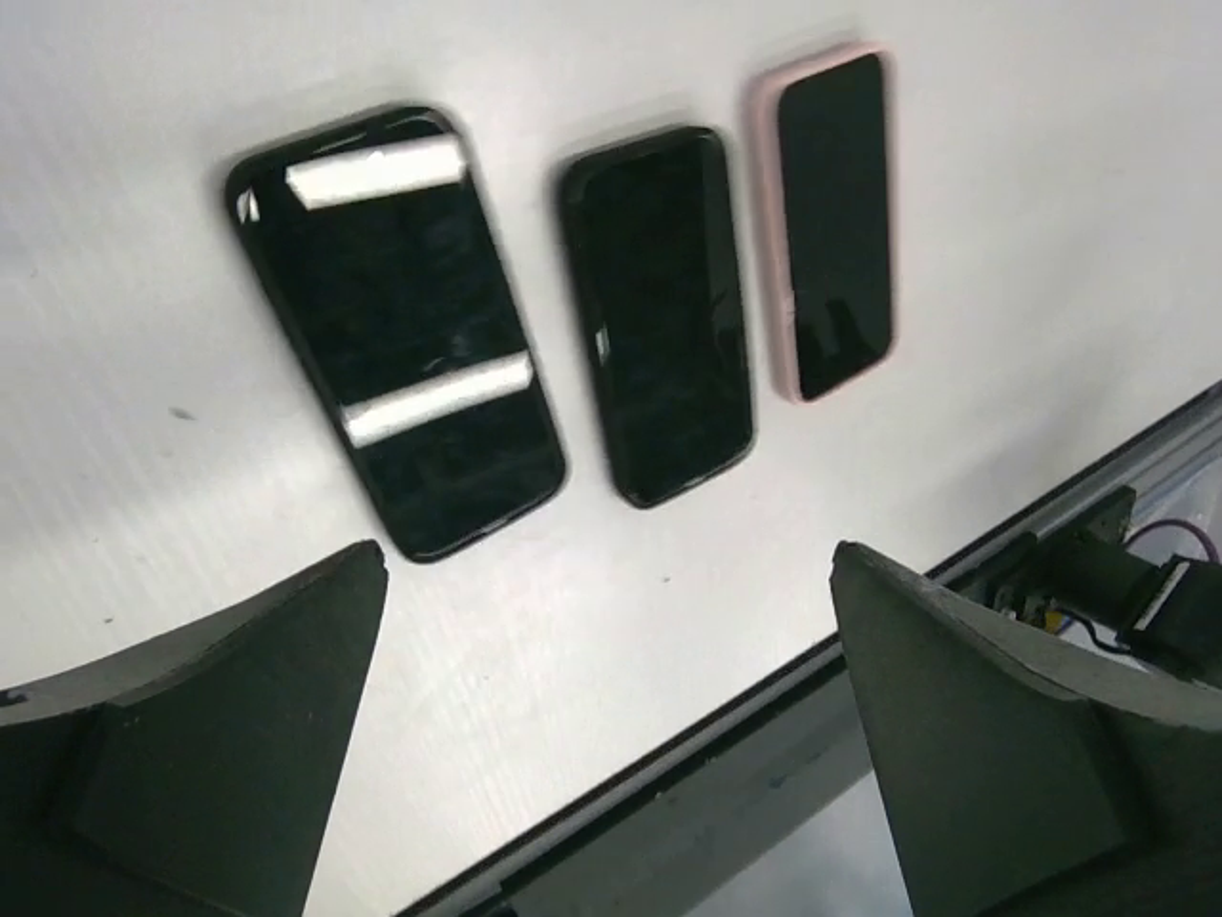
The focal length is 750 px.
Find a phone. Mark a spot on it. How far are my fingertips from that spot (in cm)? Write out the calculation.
Where the fingertips would meet: pixel (606, 556), depth ~ 14.9 cm
Phone: pixel (358, 218), depth ~ 22.5 cm
Forward = object depth - fingertip depth = 22.5 - 14.9 = 7.6 cm
Right of the fingertips ~ -7.6 cm
Down from the fingertips ~ -9.3 cm
Distance = sqrt(forward**2 + right**2 + down**2) = sqrt(7.6**2 + (-7.6)**2 + (-9.3)**2) = 14.2 cm
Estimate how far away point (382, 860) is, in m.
0.346
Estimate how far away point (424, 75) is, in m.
0.229
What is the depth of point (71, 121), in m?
0.190
